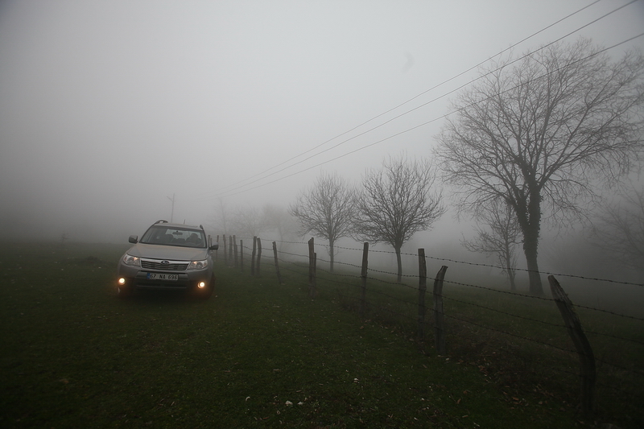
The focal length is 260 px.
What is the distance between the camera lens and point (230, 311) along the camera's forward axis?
6699 millimetres

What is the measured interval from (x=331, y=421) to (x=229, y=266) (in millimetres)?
15073

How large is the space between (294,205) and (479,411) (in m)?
24.2

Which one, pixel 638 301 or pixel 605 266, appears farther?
pixel 605 266

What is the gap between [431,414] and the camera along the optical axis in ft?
10.8

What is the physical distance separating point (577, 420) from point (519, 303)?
905 centimetres

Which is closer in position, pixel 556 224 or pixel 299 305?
pixel 299 305

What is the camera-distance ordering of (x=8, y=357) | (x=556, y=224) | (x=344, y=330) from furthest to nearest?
(x=556, y=224) > (x=344, y=330) > (x=8, y=357)

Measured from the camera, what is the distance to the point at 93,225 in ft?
166

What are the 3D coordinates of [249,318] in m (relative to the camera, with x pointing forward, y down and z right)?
(6.26, 2.48, -1.72)

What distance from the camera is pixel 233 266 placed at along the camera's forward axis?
16.8 meters

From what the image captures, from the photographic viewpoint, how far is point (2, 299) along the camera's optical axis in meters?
5.80

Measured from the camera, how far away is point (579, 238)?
27125mm

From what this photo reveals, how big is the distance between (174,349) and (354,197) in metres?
16.9

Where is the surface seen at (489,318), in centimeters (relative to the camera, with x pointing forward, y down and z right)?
(773, 306, 494)

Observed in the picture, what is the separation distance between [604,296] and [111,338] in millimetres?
29162

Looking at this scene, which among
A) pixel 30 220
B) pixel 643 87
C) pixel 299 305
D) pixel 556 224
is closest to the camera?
pixel 299 305

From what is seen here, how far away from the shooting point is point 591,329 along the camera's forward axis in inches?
295

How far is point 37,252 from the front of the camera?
553 inches

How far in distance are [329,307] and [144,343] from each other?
4808 millimetres

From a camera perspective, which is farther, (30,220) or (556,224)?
(30,220)

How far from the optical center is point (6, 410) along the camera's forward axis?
2529 mm

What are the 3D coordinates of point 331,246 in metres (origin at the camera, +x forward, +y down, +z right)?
(20.03, 2.46, 0.71)
